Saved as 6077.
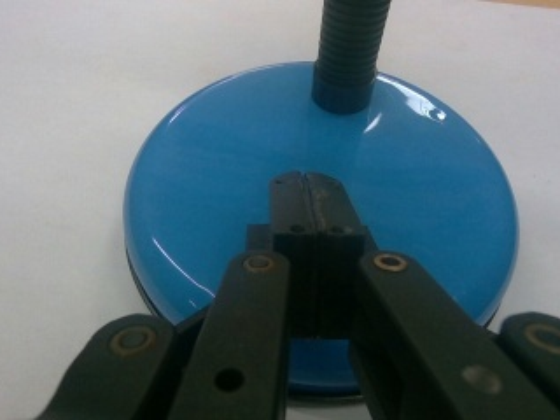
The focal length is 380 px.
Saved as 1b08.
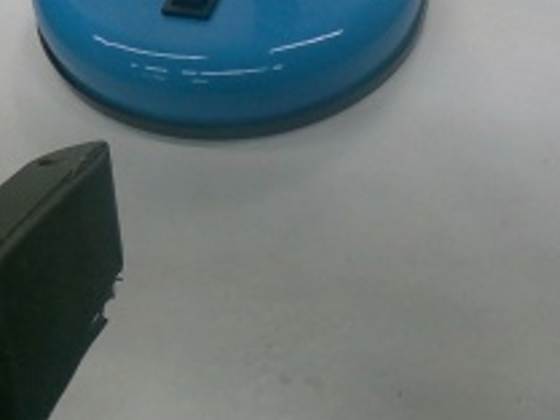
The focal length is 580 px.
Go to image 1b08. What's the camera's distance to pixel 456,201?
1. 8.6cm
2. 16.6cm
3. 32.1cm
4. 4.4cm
2. 16.6cm
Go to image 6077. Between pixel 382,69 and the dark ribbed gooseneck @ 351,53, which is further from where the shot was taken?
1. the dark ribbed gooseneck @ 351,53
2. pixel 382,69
2. pixel 382,69
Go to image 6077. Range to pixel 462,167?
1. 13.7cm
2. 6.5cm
1. 13.7cm
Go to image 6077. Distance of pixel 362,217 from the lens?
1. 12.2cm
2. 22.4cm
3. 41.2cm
1. 12.2cm
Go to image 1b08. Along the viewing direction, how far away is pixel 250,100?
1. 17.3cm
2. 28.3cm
1. 17.3cm
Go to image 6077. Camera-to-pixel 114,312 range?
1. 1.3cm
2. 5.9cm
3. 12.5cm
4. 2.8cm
3. 12.5cm
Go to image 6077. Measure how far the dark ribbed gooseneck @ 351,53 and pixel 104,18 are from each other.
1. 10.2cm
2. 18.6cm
2. 18.6cm
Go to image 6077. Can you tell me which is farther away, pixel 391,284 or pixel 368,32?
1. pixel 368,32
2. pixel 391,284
1. pixel 368,32
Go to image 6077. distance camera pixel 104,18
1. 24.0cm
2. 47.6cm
1. 24.0cm
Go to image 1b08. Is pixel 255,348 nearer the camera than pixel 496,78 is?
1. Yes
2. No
1. Yes
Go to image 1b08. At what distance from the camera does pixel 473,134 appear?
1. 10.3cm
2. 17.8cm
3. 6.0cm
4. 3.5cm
2. 17.8cm
